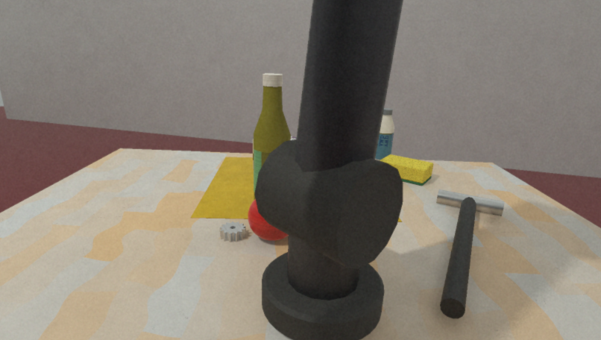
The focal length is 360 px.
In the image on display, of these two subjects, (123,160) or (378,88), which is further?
(123,160)

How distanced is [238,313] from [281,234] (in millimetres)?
144

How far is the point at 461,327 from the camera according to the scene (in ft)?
1.22

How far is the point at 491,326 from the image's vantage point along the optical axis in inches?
14.79

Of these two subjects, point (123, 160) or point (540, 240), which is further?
point (123, 160)

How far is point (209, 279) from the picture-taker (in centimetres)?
43.3

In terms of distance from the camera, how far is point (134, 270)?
44.6cm

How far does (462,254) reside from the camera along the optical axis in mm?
462

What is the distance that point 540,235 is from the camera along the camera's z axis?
0.58m

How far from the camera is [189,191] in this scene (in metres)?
0.69

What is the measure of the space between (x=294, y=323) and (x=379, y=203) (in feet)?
0.45

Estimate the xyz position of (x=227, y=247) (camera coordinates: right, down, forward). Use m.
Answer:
(-0.105, 0.110, 0.506)

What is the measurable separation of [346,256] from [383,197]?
6.4 centimetres

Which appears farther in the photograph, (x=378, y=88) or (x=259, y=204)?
(x=259, y=204)

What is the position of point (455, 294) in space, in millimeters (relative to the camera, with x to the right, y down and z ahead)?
(167, 135, 384)

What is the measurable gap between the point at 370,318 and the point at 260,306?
12.1 centimetres

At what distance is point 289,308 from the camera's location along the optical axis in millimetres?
340
